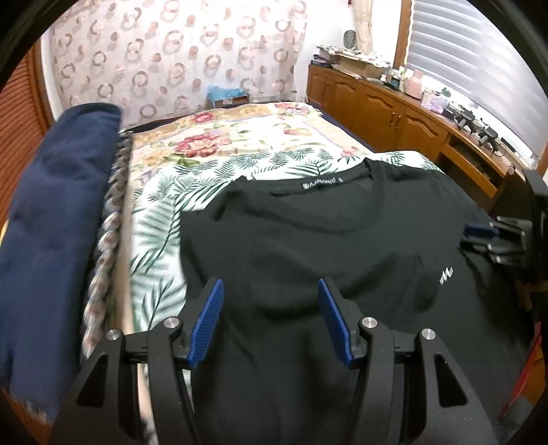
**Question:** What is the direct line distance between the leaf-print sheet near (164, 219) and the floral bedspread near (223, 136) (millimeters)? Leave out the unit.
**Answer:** 796

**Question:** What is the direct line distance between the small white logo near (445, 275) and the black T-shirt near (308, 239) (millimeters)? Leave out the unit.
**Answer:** 166

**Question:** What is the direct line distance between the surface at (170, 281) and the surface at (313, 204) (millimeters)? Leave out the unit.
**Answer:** 163

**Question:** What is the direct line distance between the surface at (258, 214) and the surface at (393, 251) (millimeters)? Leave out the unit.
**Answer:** 145

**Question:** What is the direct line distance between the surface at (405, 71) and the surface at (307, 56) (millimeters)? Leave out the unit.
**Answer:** 949

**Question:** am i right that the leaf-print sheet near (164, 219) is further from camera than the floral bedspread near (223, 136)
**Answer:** no

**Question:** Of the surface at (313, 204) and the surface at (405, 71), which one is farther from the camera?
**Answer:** surface at (405, 71)

